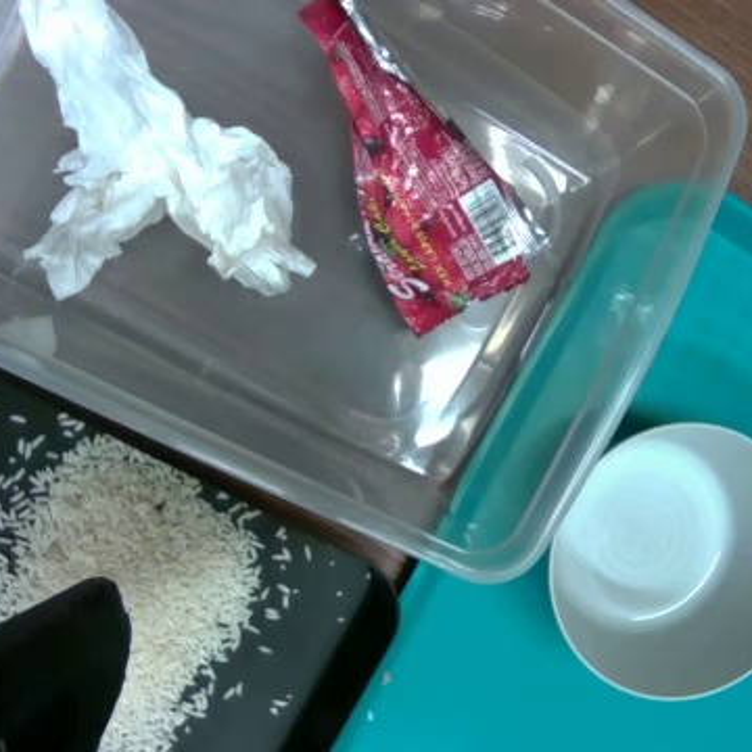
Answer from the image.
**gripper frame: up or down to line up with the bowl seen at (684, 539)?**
down

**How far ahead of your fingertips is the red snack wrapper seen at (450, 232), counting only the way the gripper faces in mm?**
210

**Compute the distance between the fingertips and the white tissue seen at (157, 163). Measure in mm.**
206

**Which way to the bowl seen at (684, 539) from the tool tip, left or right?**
right

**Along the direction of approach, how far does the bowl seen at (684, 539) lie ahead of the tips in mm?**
194

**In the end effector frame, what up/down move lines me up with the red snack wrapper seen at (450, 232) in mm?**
2 up

